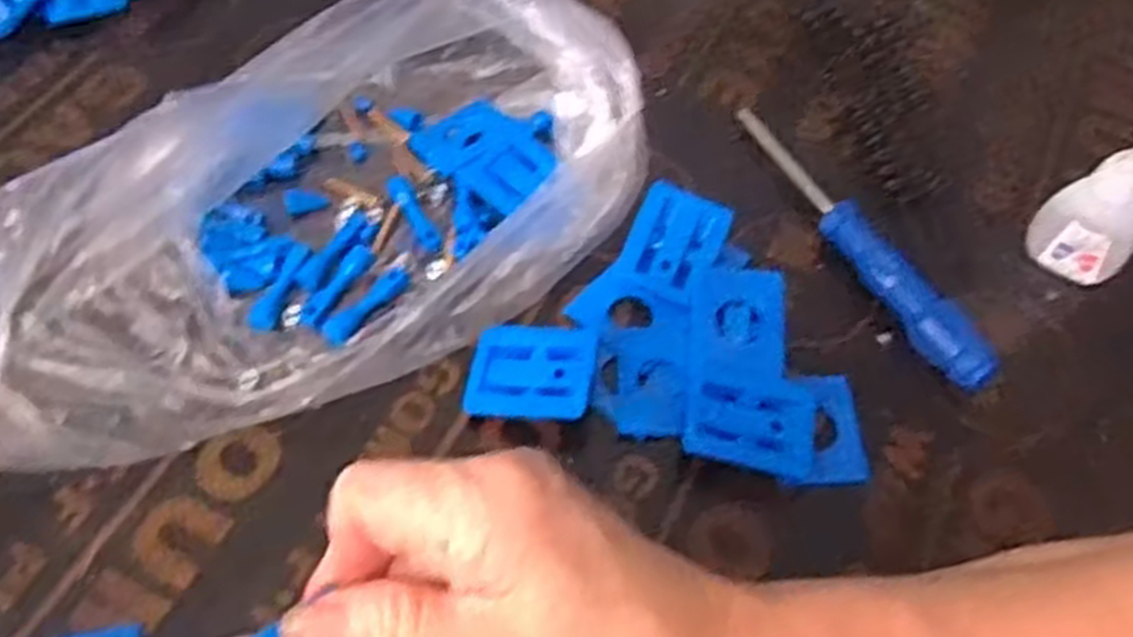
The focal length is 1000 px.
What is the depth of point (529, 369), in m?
0.363
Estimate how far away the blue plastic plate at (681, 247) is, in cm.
39.5
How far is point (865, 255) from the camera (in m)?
0.397
